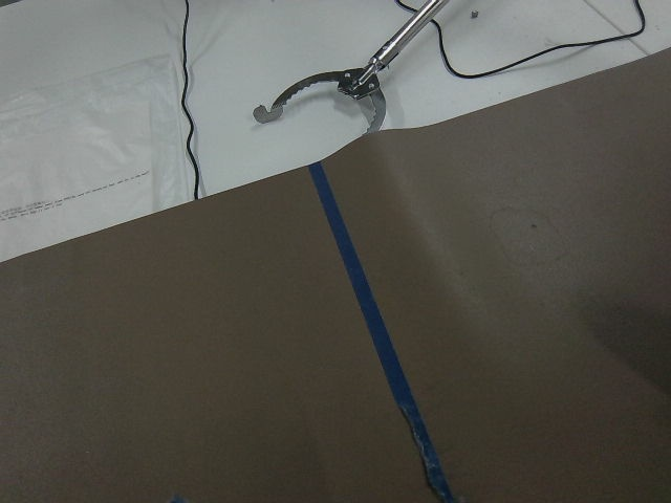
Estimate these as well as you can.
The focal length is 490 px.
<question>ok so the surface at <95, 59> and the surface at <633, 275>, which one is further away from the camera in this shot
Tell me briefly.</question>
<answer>The surface at <95, 59> sits farther back.</answer>
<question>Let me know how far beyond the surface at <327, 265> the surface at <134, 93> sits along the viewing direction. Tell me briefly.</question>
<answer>The surface at <134, 93> sits 12.3 inches further back.</answer>
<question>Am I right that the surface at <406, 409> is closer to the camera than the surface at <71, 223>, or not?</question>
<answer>yes</answer>
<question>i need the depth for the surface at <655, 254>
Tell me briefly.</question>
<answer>I'd say 11.8 inches.</answer>
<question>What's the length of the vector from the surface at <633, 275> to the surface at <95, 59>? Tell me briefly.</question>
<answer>I'd say 28.4 inches.</answer>
